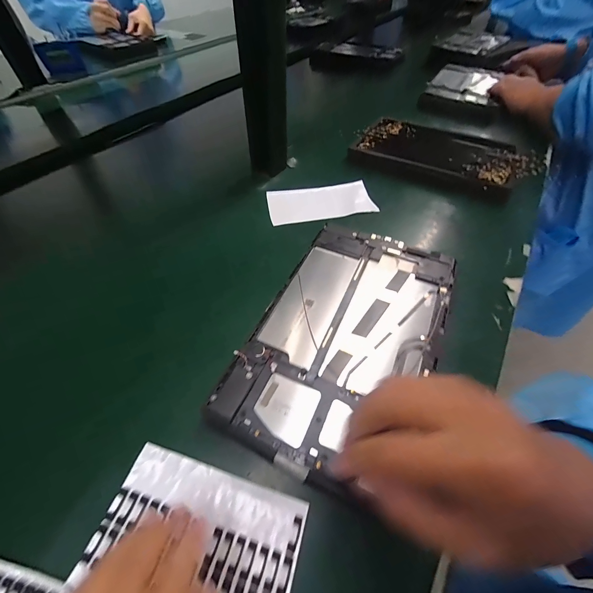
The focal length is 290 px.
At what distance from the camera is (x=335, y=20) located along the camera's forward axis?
1105 millimetres

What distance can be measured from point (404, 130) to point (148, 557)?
0.623m

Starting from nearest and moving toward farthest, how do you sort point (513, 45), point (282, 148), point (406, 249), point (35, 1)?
point (406, 249)
point (282, 148)
point (35, 1)
point (513, 45)

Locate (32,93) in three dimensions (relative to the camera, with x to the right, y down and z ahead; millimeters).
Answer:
(-608, -467, 677)

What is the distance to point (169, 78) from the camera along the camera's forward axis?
119.0 centimetres

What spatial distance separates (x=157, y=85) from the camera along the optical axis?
1147mm

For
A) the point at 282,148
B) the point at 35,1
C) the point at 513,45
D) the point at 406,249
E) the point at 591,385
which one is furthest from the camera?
the point at 513,45

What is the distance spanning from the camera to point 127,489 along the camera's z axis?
8.08 inches

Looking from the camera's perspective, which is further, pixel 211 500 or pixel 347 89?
pixel 347 89

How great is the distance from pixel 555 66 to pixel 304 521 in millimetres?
965

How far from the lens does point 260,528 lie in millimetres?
193

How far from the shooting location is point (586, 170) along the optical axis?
55.9 centimetres

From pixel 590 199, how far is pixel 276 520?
0.791m

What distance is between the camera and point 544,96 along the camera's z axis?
51.8cm

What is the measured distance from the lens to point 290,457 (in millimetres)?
199

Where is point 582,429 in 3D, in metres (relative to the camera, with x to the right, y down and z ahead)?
(0.161, 0.075, 0.165)

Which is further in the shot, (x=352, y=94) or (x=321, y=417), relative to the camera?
(x=352, y=94)

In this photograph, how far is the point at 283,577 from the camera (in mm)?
180

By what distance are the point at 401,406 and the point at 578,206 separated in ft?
2.448

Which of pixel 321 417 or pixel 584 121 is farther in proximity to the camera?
pixel 584 121

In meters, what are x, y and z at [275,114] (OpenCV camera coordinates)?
(-0.028, -0.242, 0.391)

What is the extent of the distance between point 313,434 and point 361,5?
1841mm

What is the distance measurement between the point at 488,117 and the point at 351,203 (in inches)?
16.00
